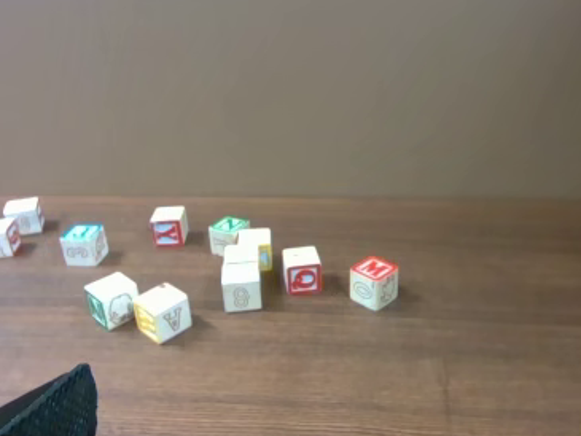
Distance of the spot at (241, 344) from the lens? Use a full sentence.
The image puts the spot at (241, 344) at a depth of 39.5 cm.
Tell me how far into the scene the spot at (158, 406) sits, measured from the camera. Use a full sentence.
The distance between the lens and the spot at (158, 406) is 34.5 cm.
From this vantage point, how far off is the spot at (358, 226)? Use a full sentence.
From the lens, the spot at (358, 226) is about 55.8 cm away.
